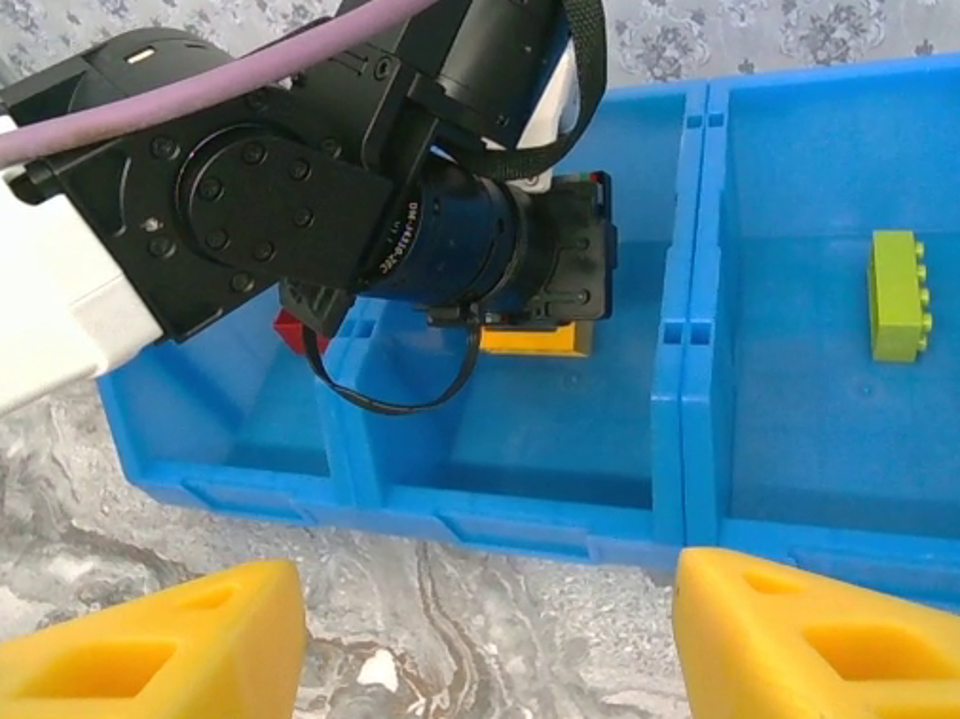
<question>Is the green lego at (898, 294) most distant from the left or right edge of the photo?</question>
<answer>left</answer>
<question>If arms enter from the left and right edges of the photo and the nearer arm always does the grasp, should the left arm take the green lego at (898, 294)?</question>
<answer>no</answer>
